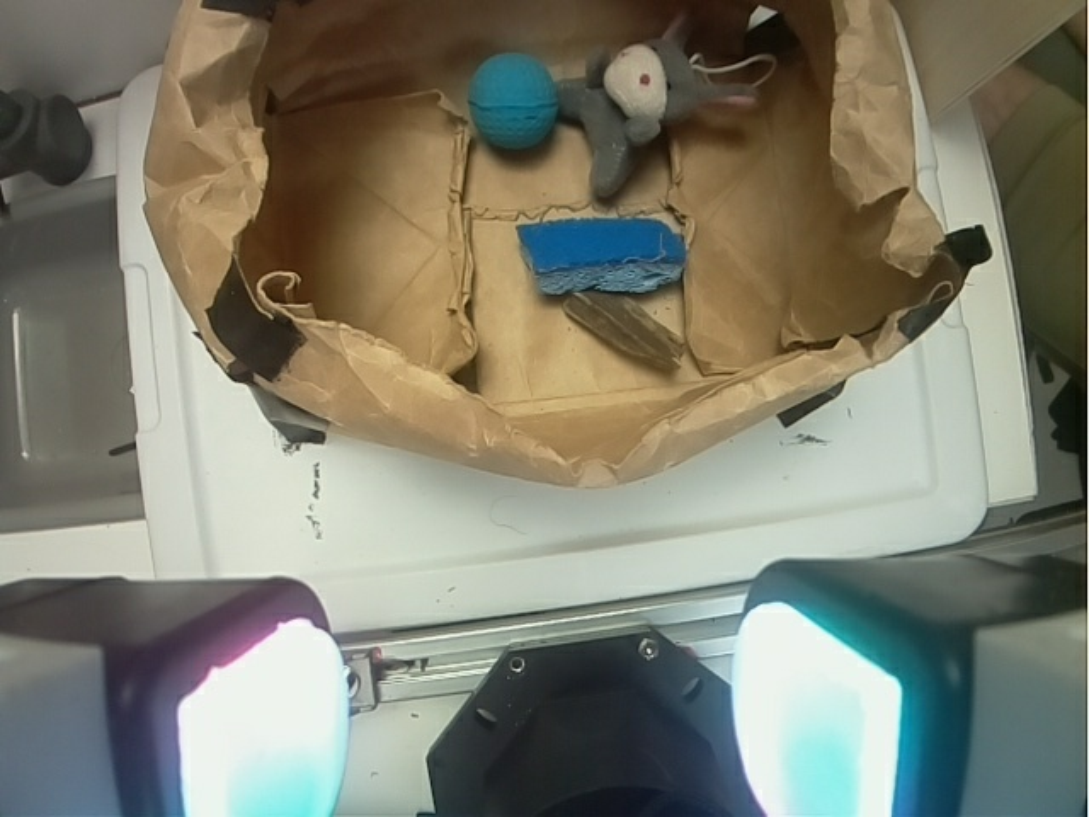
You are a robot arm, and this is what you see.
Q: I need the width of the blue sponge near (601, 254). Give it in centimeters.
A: ~3.2 cm.
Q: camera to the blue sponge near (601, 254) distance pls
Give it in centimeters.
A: ~24.3 cm.
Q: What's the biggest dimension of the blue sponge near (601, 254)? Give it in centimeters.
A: ~7.0 cm.
